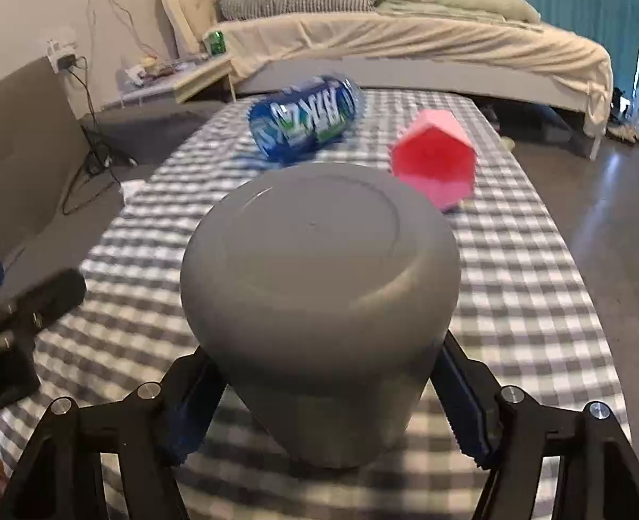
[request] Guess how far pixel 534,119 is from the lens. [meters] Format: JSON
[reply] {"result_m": 1.418}
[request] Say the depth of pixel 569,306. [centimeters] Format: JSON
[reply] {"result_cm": 16.0}
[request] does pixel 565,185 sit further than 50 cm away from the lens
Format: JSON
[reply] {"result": true}
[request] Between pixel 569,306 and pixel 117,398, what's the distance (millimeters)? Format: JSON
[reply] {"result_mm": 274}
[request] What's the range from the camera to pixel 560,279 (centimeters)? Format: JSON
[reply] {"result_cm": 17.5}
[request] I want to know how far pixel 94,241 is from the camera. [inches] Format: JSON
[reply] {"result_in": 23.5}
